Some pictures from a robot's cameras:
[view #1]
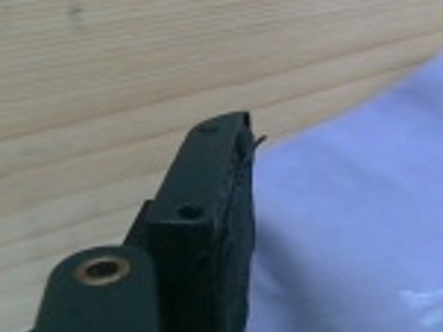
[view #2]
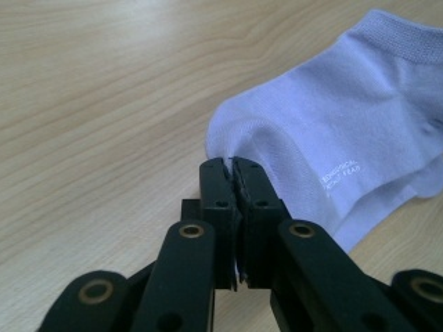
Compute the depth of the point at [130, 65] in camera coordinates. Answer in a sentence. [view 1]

I'd say 199 millimeters.

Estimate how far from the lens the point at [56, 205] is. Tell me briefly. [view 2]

Roughly 158 millimeters.

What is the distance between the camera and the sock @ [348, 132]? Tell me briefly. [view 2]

166 millimeters.

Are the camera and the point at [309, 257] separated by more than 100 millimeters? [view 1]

yes

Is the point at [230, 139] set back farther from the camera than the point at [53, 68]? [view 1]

no

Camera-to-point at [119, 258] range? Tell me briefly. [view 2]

About 154 millimeters.

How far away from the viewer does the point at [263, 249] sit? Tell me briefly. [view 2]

Roughly 80 millimeters.

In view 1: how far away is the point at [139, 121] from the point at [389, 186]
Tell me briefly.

Approximately 74 millimeters.

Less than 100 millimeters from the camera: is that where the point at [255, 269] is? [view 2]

yes

